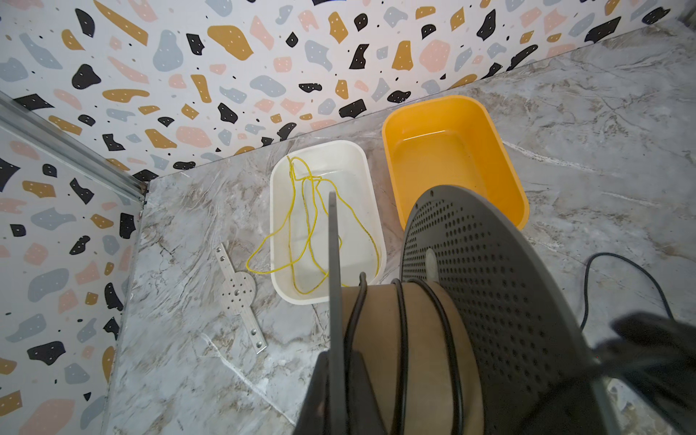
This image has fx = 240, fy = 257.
How far away does the spot at pixel x=454, y=281 sit from the point where this was shot, in mm? No need to be exact.
Answer: 121 mm
Report the depth value at the single grey spool at x=489, y=282. (Unit: mm) No need to be exact.
Answer: 97 mm
the spot at pixel x=251, y=168 further from lens than the spot at pixel x=436, y=102
Answer: yep
Figure out the depth difference between the spot at pixel x=75, y=331 and the closer spot at pixel x=82, y=35
(Unit: mm) No need to be exact.
Answer: 83 mm
